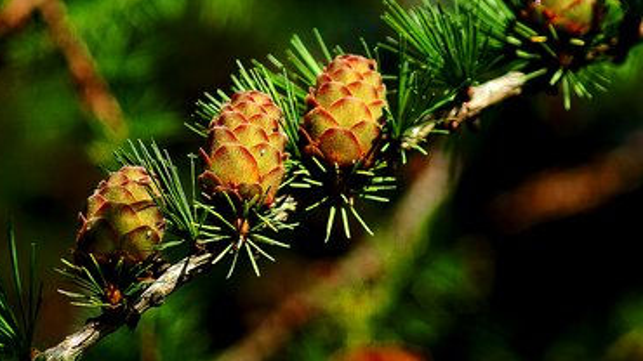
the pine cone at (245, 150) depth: 12.2 inches
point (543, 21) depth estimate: 13.7 inches
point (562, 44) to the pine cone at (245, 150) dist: 3.9 inches
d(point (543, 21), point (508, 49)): 0.5 inches
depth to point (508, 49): 14.0 inches
